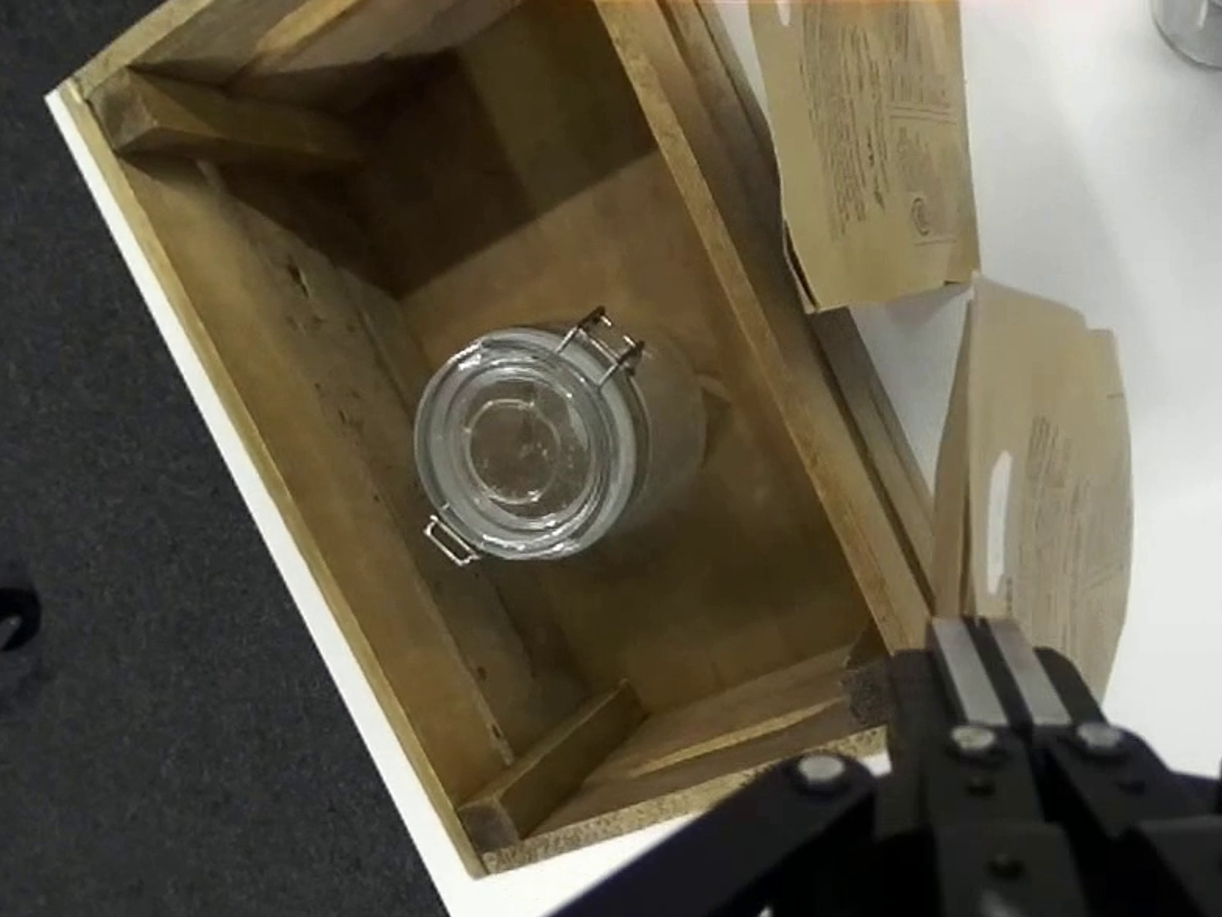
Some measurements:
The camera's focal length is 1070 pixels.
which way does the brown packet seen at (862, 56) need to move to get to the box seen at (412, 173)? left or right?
Left

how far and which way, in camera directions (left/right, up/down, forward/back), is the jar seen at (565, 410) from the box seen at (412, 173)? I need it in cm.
Right 9.4cm, down 13.1cm, back 9.9cm

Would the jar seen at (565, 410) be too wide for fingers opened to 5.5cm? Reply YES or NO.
YES

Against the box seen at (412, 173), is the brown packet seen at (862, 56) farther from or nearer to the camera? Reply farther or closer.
Closer

